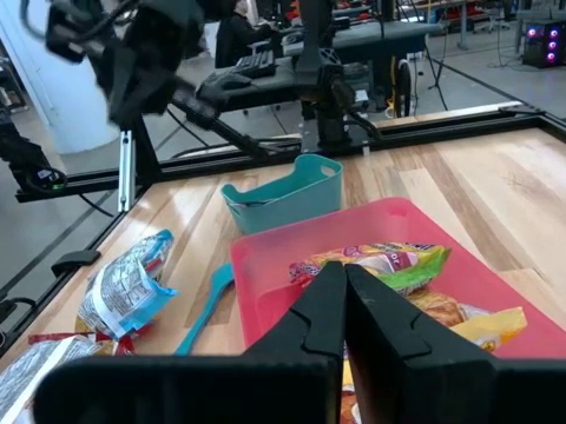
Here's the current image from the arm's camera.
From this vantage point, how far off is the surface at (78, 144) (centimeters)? 386.7 centimeters
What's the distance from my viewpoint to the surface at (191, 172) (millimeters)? 752 millimeters
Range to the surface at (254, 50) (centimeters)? 149.3 centimeters
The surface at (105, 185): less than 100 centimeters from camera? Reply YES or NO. YES
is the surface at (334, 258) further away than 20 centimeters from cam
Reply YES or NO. YES
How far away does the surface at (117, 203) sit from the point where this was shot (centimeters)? 70.9 centimeters
